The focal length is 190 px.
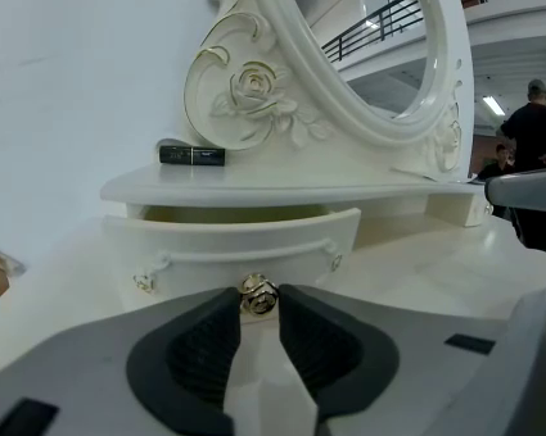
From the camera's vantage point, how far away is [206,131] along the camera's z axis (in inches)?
7.99

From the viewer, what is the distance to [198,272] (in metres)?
0.105

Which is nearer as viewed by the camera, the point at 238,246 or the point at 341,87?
the point at 238,246

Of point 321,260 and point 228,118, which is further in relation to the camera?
point 228,118

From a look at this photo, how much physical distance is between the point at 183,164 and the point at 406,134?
1.219 ft

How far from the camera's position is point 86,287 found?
4.86 inches

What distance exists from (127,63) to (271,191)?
10.02 inches

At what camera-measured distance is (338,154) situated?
0.927ft

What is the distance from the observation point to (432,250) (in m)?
0.246

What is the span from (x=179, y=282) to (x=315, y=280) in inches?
3.52

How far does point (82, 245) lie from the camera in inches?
6.65

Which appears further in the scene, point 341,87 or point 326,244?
point 341,87

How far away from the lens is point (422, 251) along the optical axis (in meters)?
0.243

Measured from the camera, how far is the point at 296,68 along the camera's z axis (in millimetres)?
206

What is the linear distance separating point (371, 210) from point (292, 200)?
26.2cm

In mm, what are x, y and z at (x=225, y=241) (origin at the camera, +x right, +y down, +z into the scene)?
(-26, 13, 104)

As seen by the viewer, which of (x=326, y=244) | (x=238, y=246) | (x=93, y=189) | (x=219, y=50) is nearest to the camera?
(x=238, y=246)

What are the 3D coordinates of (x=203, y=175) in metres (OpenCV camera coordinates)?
(-0.058, -0.036, 0.153)

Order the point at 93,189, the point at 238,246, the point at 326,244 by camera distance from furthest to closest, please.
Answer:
the point at 93,189 → the point at 326,244 → the point at 238,246

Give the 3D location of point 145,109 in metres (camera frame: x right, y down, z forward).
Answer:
(-0.159, -0.133, 0.189)

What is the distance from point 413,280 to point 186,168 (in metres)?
0.267

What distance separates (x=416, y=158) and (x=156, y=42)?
1.641ft

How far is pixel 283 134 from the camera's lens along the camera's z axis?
0.241 metres
